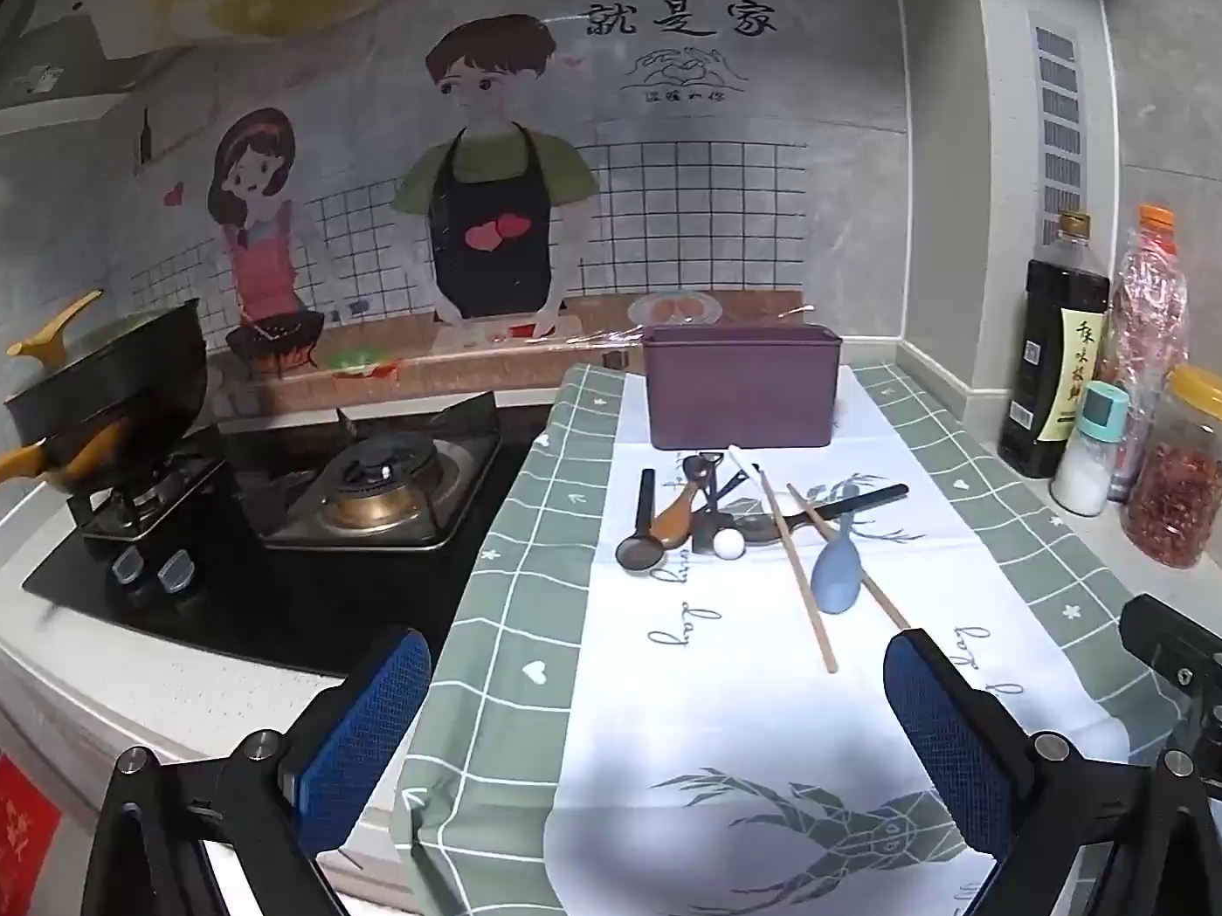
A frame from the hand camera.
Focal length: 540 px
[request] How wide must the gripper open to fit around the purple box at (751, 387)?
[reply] 18.2 cm.
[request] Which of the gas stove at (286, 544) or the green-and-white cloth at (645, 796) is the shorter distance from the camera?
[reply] The green-and-white cloth.
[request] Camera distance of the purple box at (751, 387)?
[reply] 49.5 cm.
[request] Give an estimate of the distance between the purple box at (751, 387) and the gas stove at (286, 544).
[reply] 45.5 cm.
